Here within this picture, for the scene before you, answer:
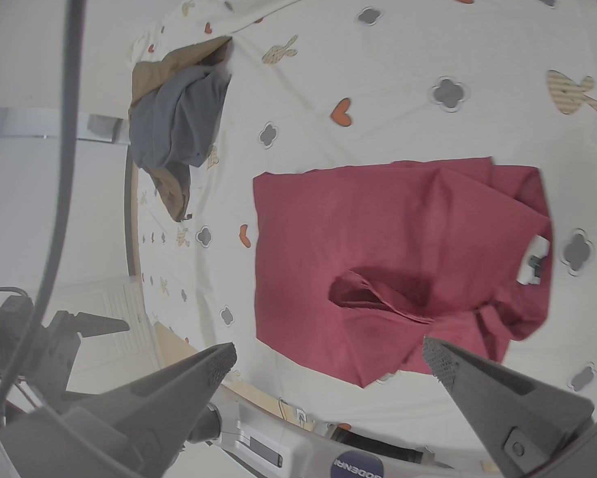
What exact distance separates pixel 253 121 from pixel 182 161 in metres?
0.233

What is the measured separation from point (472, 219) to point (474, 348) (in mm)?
123

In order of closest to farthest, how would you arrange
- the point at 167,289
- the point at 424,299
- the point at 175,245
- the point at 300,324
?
the point at 424,299
the point at 300,324
the point at 175,245
the point at 167,289

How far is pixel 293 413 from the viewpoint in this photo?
1.199ft

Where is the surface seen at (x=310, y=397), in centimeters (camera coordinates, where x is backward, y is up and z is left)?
(-33.0, -28.8, -1.3)

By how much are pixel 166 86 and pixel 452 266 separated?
0.604m

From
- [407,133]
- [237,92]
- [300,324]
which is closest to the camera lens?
[407,133]

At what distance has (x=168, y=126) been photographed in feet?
1.283

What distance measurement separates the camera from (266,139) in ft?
1.148

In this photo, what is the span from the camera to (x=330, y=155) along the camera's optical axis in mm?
277

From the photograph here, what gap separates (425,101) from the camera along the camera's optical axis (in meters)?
0.195

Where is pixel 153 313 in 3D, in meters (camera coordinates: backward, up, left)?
(-0.839, -0.326, 0.662)

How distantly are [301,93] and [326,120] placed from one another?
7.7 cm

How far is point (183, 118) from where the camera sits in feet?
1.292

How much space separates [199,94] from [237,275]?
0.394 metres

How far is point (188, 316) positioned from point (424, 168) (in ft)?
2.279

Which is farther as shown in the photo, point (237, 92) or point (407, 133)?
point (237, 92)

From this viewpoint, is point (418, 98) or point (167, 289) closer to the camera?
point (418, 98)

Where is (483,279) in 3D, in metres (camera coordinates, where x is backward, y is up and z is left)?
(-0.153, -0.039, -0.176)

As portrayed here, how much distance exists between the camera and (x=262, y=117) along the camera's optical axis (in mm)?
353

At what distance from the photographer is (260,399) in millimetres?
429

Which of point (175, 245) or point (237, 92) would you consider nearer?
point (237, 92)

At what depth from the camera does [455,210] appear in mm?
163
